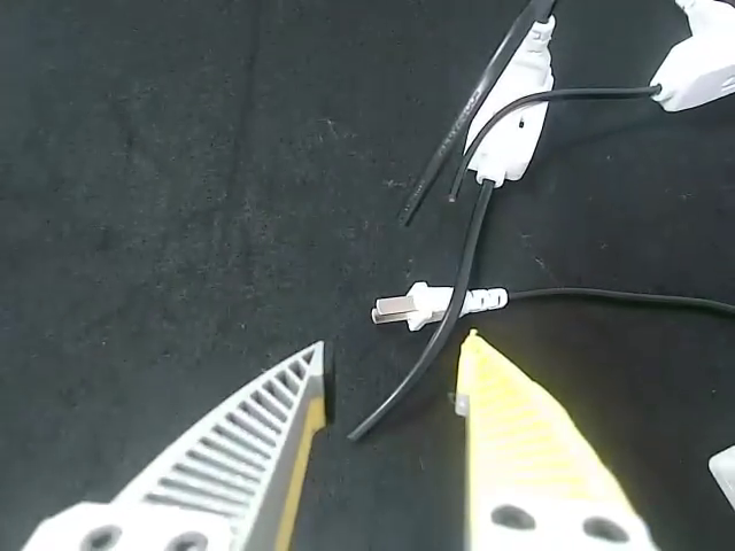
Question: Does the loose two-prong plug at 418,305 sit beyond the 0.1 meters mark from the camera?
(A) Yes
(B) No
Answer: A

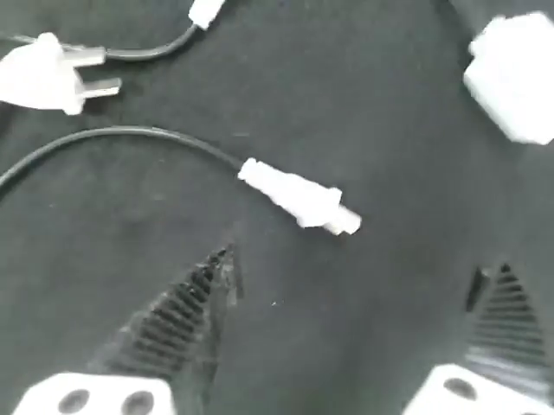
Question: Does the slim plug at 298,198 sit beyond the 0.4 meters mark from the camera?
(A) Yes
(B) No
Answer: B

